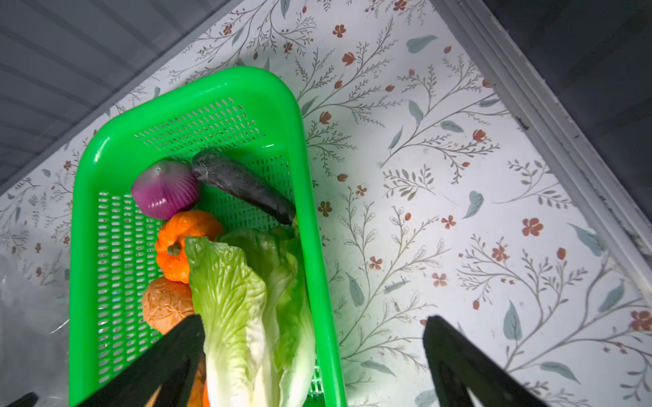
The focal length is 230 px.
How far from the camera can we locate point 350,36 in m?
0.28

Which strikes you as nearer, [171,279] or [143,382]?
[143,382]

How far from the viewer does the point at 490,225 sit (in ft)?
0.72

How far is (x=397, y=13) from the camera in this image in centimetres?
27.2

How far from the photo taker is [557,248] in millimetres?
205

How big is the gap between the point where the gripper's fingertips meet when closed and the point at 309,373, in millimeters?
139

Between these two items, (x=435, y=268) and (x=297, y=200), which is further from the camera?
(x=435, y=268)

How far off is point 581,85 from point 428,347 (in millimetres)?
292

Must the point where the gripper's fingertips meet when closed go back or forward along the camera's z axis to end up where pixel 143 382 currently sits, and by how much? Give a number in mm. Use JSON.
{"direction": "back", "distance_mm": 31}

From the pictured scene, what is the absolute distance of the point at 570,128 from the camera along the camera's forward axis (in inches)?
9.24

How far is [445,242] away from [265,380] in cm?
20.0

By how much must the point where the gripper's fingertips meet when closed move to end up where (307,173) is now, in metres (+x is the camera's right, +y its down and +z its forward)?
(-0.004, -0.069, 0.084)

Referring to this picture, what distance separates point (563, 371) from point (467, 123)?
8.69 inches

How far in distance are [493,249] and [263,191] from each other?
237 millimetres

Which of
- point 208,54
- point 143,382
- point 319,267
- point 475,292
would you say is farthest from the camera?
point 208,54

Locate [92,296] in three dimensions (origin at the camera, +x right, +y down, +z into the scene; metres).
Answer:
(-0.229, 0.096, 0.237)

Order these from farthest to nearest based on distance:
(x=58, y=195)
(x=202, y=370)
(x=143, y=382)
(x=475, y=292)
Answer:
(x=58, y=195) → (x=202, y=370) → (x=475, y=292) → (x=143, y=382)

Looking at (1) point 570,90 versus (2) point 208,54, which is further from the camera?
(2) point 208,54

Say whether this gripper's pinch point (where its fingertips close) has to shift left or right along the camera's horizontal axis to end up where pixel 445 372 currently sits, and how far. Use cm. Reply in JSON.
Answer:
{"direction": "right", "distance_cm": 4.8}

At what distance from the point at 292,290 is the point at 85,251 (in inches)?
9.20

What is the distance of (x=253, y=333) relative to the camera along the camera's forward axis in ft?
0.57

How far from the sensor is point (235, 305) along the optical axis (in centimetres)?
18.4

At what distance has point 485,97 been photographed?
9.23 inches

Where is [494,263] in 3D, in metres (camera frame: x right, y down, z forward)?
(0.171, 0.057, 0.216)

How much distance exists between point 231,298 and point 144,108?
20.3 cm

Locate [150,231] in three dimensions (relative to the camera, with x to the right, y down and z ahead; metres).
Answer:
(-0.214, 0.041, 0.300)

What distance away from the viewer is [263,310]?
0.566ft
